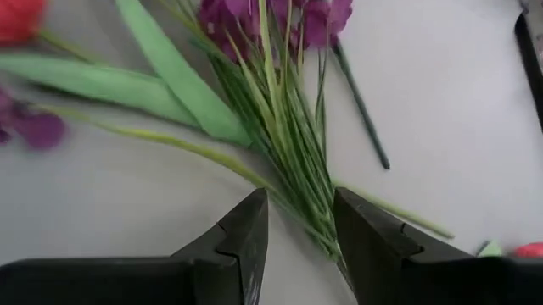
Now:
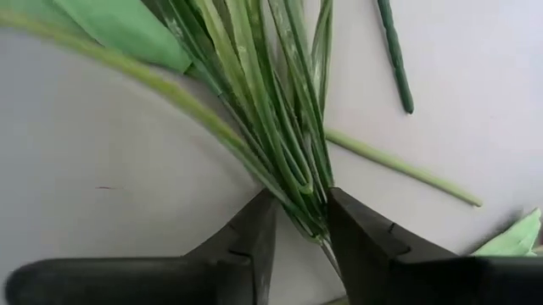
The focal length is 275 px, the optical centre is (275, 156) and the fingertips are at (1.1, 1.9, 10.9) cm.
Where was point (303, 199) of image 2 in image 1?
[322, 224]
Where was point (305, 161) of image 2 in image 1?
[322, 195]
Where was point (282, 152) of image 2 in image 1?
[306, 189]
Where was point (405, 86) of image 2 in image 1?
[381, 150]
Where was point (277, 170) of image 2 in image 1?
[303, 203]
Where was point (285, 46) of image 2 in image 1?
[301, 124]
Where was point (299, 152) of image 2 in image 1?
[317, 189]
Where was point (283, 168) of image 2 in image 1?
[308, 200]
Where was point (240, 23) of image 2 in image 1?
[278, 108]
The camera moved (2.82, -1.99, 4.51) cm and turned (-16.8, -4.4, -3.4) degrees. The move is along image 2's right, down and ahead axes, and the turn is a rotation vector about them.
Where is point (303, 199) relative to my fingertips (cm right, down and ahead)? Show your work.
Match in image 1: (322, 224)
Lens distortion: small
With the camera's turn undone = (322, 224) rotated by (16.8, 4.4, 3.4) degrees = (341, 146)
Parallax in y = 146 − 199 = -53 px
Pixels from centre = 146 − 156 = -10 px
Depth = (focal length × move down − pixels from centre × move ahead) ÷ parallax = (275 × (-1.99) − (-10) × 4.51) ÷ (-53) = (-547.25 − (-45.1)) ÷ (-53) = -502.15 ÷ (-53) = 9.5 cm
Right of the camera = (x − centre x) × depth ÷ focal length = (303 − 275) × 9.5 ÷ 275 = 1.0 cm
Down from the camera = (y − centre y) × depth ÷ focal length = (199 − 156) × 9.5 ÷ 275 = 1.5 cm
From the fingertips = (right, down, depth) − fingertips = (1.0, 1.5, 9.5) − (1.1, 1.9, 10.9) = (-0.1, -0.4, -1.4) cm
If I closed now, would that point be between the fingertips? yes
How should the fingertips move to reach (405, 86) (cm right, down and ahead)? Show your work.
Match in image 1: (381, 150)
Lens distortion: small, but the shift is too small to rely on once the turn is undone
Estimated depth ≈ 13.6 cm
Right of the camera = (x − centre x) × depth ÷ focal length = (405 − 275) × 13.6 ÷ 275 = 6.4 cm
Down from the camera = (y − centre y) × depth ÷ focal length = (86 − 156) × 13.6 ÷ 275 = -3.5 cm
From the fingertips = (right, down, depth) − fingertips = (6.4, -3.5, 13.6) − (1.1, 1.9, 10.9) = (5.3, -5.4, 2.7) cm
If I closed now, would that point be between the fingertips? no
